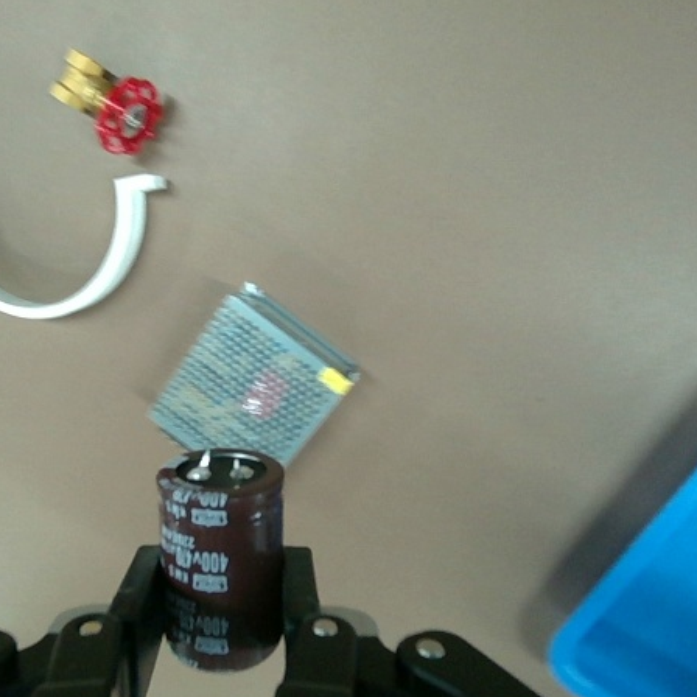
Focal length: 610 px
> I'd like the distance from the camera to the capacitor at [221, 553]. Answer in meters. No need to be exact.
0.13 meters
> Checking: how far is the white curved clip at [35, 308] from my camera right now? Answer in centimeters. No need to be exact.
45 centimeters
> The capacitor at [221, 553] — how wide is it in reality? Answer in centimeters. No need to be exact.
3 centimeters
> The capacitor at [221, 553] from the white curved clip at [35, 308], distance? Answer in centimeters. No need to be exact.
37 centimeters
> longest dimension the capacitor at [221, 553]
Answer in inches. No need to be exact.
2 inches
